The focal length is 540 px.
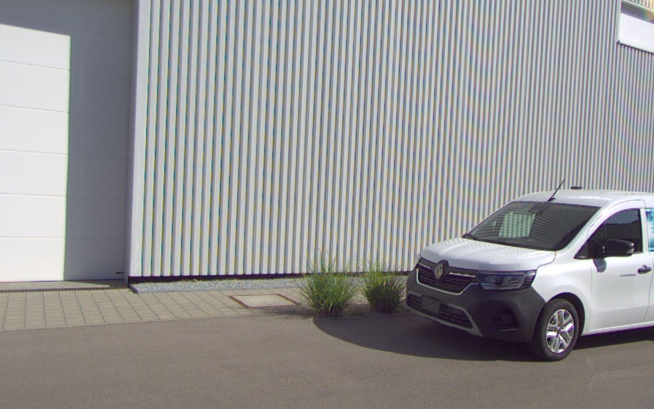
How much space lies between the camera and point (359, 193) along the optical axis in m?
10.00

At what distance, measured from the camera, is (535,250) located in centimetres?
560

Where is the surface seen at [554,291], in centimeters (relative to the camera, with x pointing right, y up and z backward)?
(239, -89, -565)

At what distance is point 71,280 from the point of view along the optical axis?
26.7 feet

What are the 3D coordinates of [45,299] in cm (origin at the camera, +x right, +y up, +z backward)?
(-362, -117, -682)

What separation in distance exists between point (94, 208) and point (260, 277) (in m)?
2.82

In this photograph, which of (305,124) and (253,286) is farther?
(305,124)

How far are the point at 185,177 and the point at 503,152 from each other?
7.01 m

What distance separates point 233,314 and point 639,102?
12631 mm

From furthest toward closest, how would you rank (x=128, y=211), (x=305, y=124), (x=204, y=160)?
(x=305, y=124)
(x=204, y=160)
(x=128, y=211)

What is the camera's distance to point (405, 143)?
1052 cm

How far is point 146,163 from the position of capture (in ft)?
26.5

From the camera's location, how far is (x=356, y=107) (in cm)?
989

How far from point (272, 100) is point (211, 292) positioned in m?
3.27

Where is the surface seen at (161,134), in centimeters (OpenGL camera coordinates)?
(-253, 103, -820)

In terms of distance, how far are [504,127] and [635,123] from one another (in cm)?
483

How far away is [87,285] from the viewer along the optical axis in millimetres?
7970

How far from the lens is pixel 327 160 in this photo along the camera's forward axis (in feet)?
31.6

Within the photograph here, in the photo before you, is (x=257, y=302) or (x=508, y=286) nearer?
(x=508, y=286)

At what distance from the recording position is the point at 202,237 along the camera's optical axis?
28.0 feet

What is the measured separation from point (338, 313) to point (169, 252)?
10.0 ft

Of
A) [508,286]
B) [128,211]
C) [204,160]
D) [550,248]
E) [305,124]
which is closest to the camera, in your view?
[508,286]

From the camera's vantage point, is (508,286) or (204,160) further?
(204,160)
